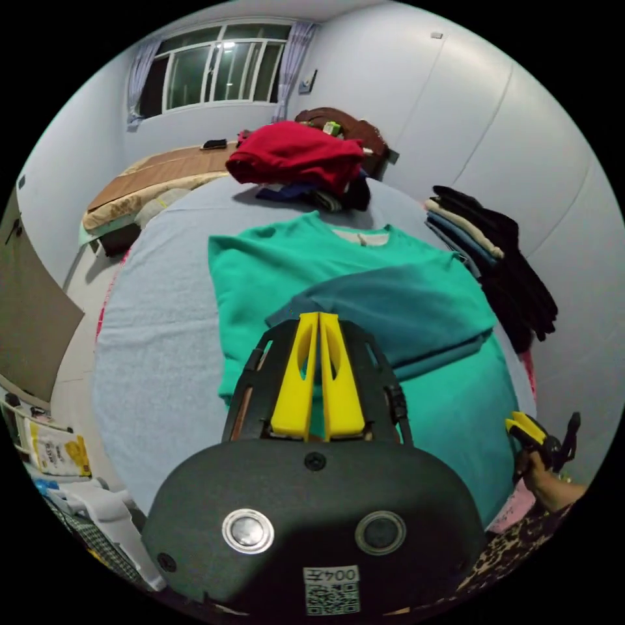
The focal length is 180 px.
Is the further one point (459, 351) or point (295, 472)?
point (459, 351)

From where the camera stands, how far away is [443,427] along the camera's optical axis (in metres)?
0.235

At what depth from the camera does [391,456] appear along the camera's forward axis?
0.047 m

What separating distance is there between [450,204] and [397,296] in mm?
589

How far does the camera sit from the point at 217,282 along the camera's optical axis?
10.05 inches

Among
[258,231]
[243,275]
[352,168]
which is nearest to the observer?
[243,275]

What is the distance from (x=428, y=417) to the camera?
0.240m

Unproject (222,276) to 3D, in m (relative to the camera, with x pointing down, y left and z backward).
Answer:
(-0.065, 0.141, -0.255)

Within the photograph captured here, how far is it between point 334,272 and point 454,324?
28.2 cm

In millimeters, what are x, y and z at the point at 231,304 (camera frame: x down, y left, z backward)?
(-20, 113, -232)

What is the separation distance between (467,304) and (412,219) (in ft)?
1.425

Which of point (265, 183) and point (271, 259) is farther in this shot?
point (265, 183)

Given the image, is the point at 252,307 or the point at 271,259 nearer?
the point at 252,307

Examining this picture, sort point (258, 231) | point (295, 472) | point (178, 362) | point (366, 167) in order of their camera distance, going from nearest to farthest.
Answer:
point (295, 472)
point (178, 362)
point (258, 231)
point (366, 167)

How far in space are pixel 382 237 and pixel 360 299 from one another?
0.907 feet

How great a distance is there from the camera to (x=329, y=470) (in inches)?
1.73

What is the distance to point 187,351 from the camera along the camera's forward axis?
0.214m

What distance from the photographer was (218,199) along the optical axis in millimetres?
402

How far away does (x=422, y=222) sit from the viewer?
64.3 centimetres

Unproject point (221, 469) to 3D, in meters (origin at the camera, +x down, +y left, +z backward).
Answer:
(0.047, 0.029, -0.041)

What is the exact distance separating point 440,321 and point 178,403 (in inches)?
18.11

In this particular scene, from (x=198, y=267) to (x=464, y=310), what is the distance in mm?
585

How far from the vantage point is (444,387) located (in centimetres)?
27.4
